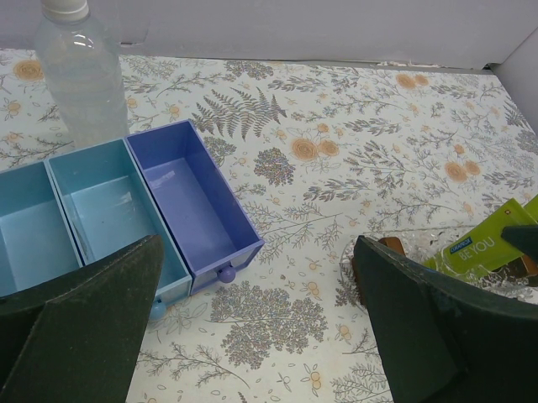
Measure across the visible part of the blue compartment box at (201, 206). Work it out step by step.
Actual span ≈ 18.1 cm
Opposite edges: (166, 126), (233, 279)
Span in the image = √((233 − 166)² + (279 − 126)²) = 167 px
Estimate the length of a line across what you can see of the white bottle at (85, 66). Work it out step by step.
Actual span ≈ 6.2 cm
Opposite edges: (46, 78), (117, 58)
Span in the image = √((117 − 46)² + (78 − 58)²) = 74 px
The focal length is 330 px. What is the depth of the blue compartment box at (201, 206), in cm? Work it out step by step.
Depth = focal length × actual span ÷ span in the image = 330 × 18.1 ÷ 167 = 35.8 cm
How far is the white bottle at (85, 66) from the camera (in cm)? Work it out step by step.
Depth = focal length × actual span ÷ span in the image = 330 × 6.2 ÷ 74 = 27.6 cm
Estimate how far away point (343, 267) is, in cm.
41.0
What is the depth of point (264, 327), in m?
0.355
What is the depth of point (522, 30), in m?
0.666
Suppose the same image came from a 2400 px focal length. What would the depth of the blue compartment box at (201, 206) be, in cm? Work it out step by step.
Depth = focal length × actual span ÷ span in the image = 2400 × 18.1 ÷ 167 = 260.1 cm
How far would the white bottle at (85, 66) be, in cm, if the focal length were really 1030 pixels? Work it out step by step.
Depth = focal length × actual span ÷ span in the image = 1030 × 6.2 ÷ 74 = 86.3 cm
